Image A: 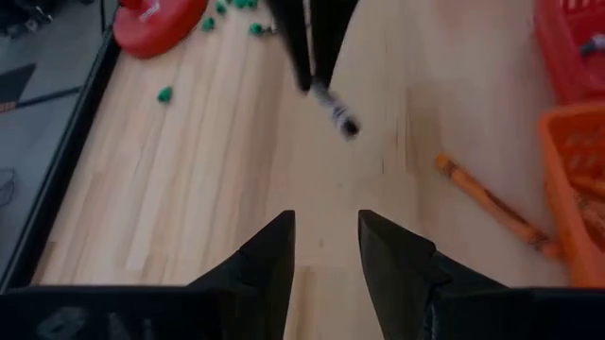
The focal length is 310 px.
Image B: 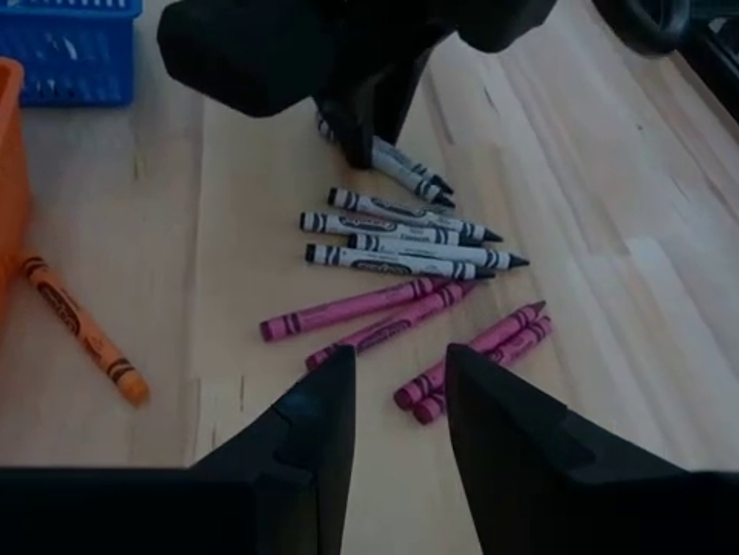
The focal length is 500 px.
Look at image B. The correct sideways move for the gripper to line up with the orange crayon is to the left.
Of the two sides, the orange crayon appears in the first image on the right.
